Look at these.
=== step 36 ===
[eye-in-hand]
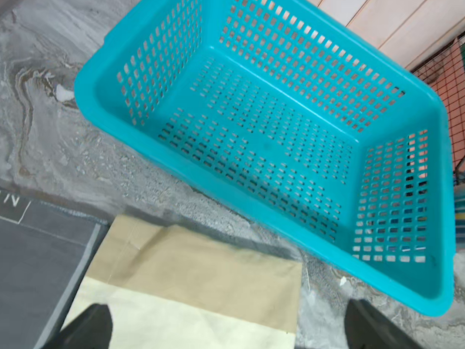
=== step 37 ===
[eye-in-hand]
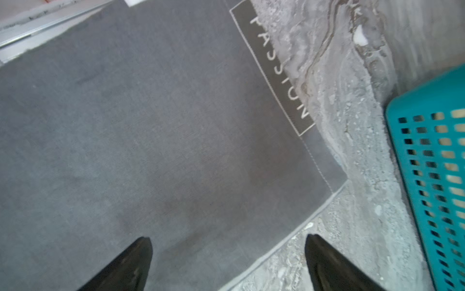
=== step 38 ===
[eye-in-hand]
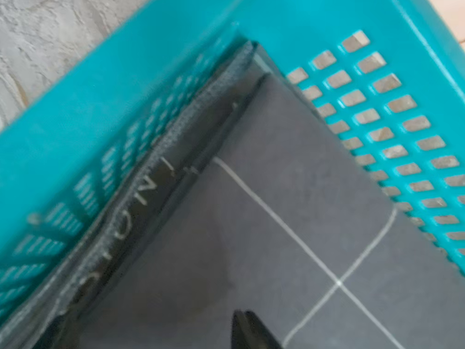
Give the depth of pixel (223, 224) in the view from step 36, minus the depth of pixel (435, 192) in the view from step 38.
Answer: 11.0 cm.
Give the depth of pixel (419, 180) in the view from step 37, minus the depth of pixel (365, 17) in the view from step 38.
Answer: 4.0 cm.
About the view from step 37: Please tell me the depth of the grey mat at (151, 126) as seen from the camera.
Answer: Around 13.0 cm.
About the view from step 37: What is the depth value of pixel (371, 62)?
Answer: Around 18.1 cm.
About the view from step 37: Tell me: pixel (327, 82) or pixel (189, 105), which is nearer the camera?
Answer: Pixel (189, 105).
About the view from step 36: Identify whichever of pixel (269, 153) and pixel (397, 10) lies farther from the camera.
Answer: Pixel (397, 10).
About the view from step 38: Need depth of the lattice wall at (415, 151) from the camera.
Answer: Around 16.0 cm.
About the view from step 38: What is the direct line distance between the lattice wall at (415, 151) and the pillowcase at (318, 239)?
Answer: Around 5.7 cm.
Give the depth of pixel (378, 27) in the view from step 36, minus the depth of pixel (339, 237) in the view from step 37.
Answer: 27.4 cm.
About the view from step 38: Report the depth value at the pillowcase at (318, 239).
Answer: Around 14.9 cm.
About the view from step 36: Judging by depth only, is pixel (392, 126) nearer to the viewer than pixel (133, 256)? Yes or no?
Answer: No.
